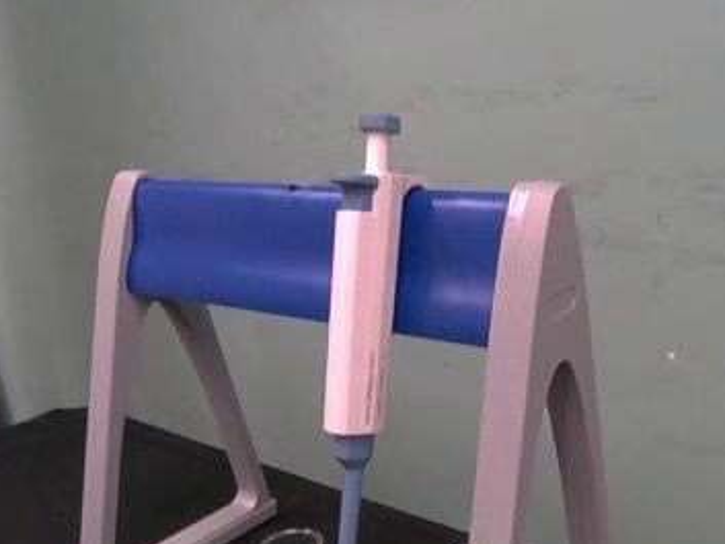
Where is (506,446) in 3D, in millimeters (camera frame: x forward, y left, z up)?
(340, -62, -75)

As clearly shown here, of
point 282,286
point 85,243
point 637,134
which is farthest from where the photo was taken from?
point 85,243

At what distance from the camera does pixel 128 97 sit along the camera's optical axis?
1181 millimetres

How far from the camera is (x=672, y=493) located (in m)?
0.77

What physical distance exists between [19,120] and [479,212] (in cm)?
120.9

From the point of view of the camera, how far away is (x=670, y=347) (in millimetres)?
736

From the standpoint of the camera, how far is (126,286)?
1.674 feet

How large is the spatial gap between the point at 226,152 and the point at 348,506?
763 mm

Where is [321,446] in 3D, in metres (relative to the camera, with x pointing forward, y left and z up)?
(1.092, 0.055, -0.239)

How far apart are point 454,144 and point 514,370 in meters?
0.53

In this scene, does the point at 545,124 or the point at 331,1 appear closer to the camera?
the point at 545,124

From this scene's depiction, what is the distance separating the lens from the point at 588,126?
2.447 feet

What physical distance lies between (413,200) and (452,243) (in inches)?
1.16

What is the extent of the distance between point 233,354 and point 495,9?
61.5 centimetres

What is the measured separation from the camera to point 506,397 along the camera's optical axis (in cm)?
34.0

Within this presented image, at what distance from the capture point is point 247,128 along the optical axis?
103.9cm

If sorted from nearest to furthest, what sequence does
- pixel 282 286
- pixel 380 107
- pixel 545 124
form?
pixel 282 286 → pixel 545 124 → pixel 380 107

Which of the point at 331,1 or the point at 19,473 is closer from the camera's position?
the point at 19,473

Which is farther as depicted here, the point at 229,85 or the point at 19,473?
the point at 229,85

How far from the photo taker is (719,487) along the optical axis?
2.402 feet

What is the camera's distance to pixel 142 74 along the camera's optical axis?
1148 mm

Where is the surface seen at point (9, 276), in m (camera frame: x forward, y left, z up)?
(1.553, 0.654, -0.011)

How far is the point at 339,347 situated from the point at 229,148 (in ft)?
2.45
